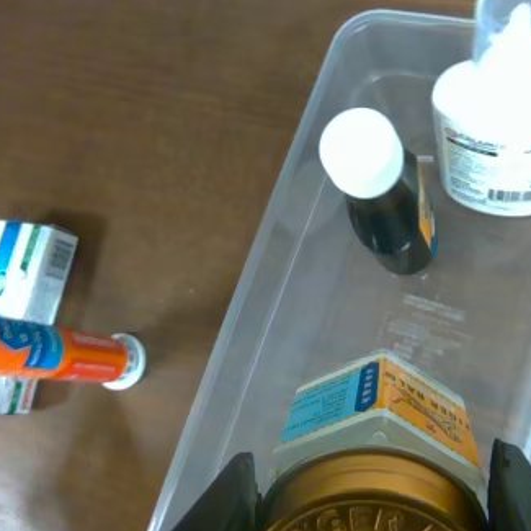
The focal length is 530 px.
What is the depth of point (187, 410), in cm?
32.0
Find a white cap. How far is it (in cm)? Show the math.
Location: (358, 149)
Edges: (341, 113), (381, 193)
Size in pixels = √((381 - 341)² + (193 - 113)²) = 89 px
Actual size ≈ 3.5 cm
Depth = focal length × actual size / size in pixels = 530 × 3.5 / 89 = 20.8 cm
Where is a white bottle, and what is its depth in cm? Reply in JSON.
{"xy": [512, 100], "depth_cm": 19.9}
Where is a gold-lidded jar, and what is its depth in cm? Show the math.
Location: (373, 518)
Edges: (262, 516), (484, 516)
Size in pixels = 484 - 262 = 222 px
Actual size ≈ 3.3 cm
Depth = focal length × actual size / size in pixels = 530 × 3.3 / 222 = 7.9 cm
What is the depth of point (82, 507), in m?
0.324
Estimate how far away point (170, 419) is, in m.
0.322
